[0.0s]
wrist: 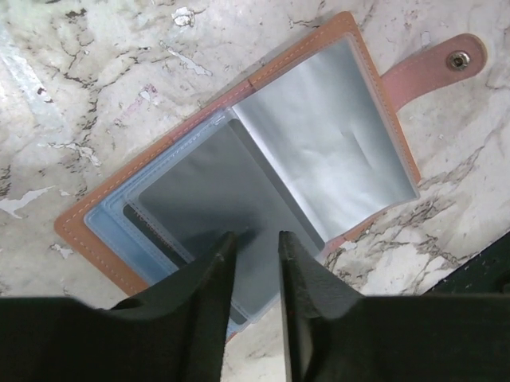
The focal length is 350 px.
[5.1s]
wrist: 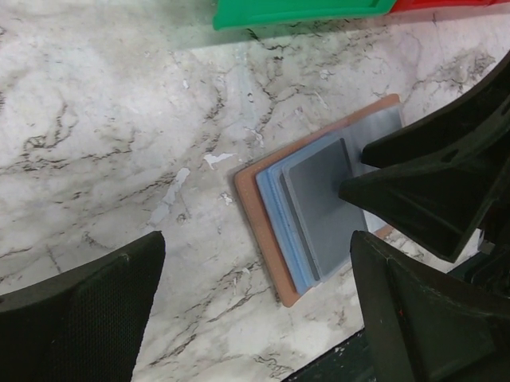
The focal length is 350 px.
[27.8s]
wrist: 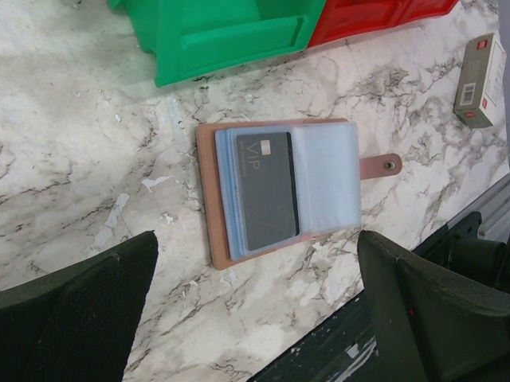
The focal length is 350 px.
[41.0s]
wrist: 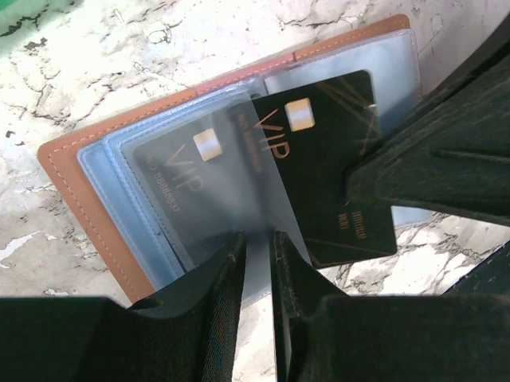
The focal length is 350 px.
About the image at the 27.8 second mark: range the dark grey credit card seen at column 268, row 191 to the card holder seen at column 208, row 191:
2.0 inches.
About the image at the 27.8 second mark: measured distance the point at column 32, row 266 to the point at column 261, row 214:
5.8 inches.
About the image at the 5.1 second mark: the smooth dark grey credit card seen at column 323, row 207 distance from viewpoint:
9.3 inches.
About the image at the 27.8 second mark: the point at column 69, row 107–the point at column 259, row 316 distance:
7.9 inches.
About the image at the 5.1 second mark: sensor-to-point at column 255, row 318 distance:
9.3 inches.
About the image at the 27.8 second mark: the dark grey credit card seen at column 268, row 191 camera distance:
10.5 inches.
